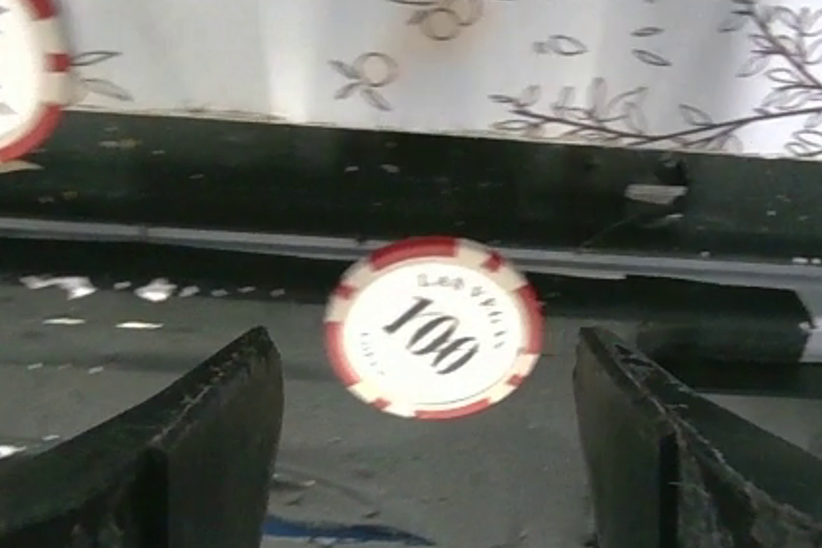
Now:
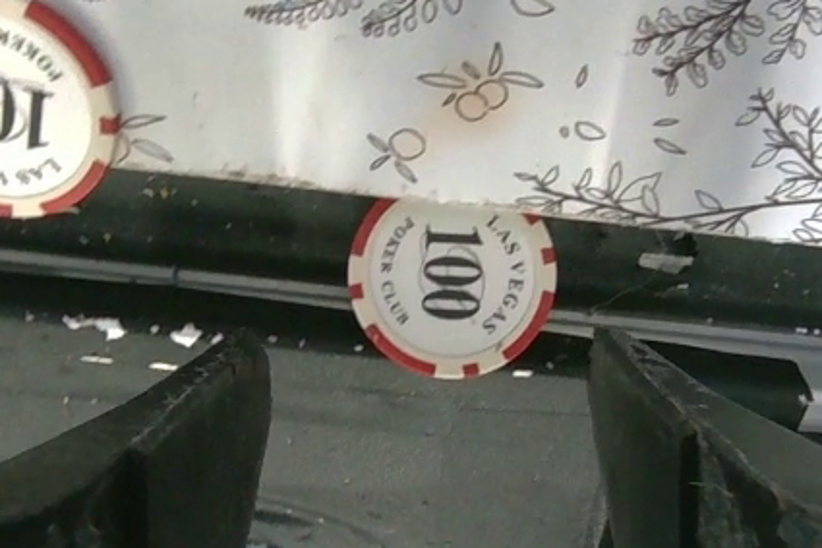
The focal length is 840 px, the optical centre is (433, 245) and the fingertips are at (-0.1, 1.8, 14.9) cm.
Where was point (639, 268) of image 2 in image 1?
[627, 199]
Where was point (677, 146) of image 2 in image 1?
[660, 57]
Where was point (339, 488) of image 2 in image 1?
[327, 447]
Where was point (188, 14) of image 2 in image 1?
out of view
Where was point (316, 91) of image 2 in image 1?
[275, 16]
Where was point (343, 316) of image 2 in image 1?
[325, 265]
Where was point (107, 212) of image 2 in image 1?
[66, 161]
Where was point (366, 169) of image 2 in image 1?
[333, 98]
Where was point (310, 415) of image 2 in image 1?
[292, 370]
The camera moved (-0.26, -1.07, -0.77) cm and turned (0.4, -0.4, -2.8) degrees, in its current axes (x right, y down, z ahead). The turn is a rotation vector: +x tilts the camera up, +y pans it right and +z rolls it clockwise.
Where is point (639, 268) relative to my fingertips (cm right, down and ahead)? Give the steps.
Match in image 1: (627, 199)
Lens distortion: small
Corrected for the turn = (627, 199) rotated by (-0.4, 0.4, 2.8) degrees = (635, 214)
Shift in y = 214 − 268 = -54 px
Pixels from centre = 214 − 245 = -31 px
Depth = (focal length × move down − pixels from centre × move ahead) ÷ shift = (840 × (-1.07) − (-31) × (-0.77)) ÷ (-54) = (-898.8 − 23.87) ÷ (-54) = -922.67 ÷ (-54) = 17.1 cm
Right of the camera = (x − centre x) × depth ÷ focal length = (639 − 433) × 17.1 ÷ 840 = 4.2 cm
Down from the camera = (y − centre y) × depth ÷ focal length = (268 − 245) × 17.1 ÷ 840 = 0.5 cm
Offset = (right, down, depth) − fingertips = (4.2, 0.5, 17.1) − (-0.1, 1.8, 14.9) = (4.3, -1.3, 2.2) cm
Between the fingers? no
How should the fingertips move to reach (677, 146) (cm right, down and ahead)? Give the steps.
Match in image 1: (660, 57)
Lens distortion: small
Corrected for the turn = (660, 57) rotated by (-0.4, 0.4, 2.8) degrees = (675, 74)
Shift in y = 74 − 146 = -72 px
Pixels from centre = 74 − 245 = -171 px
Depth = (focal length × move down − pixels from centre × move ahead) ÷ shift = (840 × (-1.07) − (-171) × (-0.77)) ÷ (-72) = (-898.8 − 131.67) ÷ (-72) = -1030.47 ÷ (-72) = 14.3 cm
Right of the camera = (x − centre x) × depth ÷ focal length = (677 − 433) × 14.3 ÷ 840 = 4.2 cm
Down from the camera = (y − centre y) × depth ÷ focal length = (146 − 245) × 14.3 ÷ 840 = -1.7 cm
Offset = (right, down, depth) − fingertips = (4.2, -1.7, 14.3) − (-0.1, 1.8, 14.9) = (4.3, -3.5, -0.6) cm
Between the fingers? no
